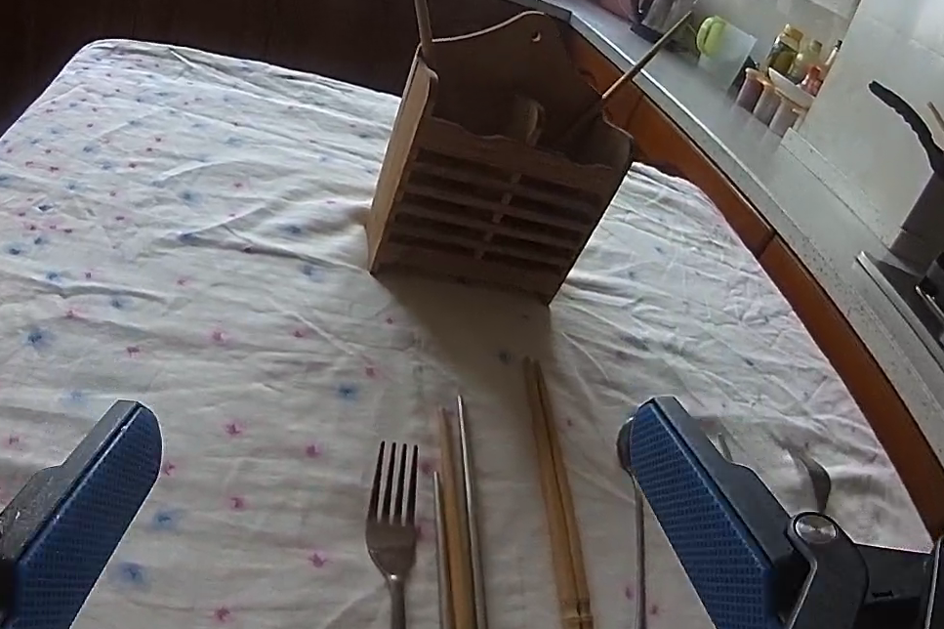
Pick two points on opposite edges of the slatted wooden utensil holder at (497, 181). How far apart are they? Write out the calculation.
True size ≈ 19.2 cm
Opposite edges: (473, 283), (546, 16)
Size in pixels = sqrt((546 - 473)^2 + (283 - 16)^2) = 277 px
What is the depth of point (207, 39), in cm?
143.4
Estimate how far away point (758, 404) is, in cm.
40.7
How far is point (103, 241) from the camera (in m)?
0.348
